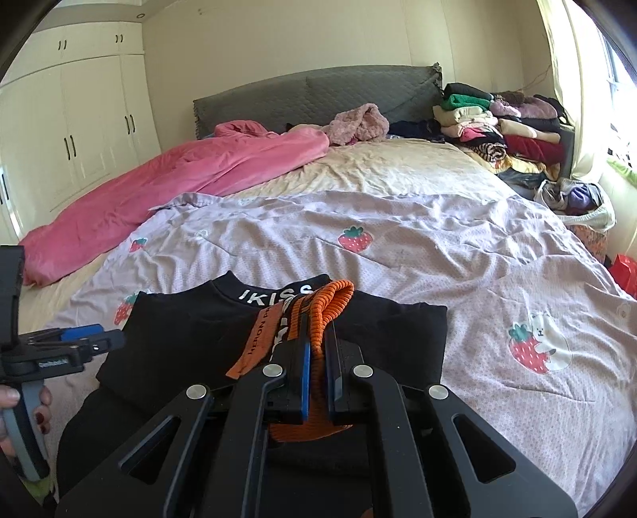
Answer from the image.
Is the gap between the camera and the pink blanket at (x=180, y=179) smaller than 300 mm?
no
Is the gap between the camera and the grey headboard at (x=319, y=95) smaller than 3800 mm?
yes
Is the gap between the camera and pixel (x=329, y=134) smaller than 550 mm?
no
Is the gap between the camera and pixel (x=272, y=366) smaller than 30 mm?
no
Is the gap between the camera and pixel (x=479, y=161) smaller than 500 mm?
no
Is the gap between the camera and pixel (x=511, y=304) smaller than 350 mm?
yes
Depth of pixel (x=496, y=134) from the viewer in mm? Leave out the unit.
1027
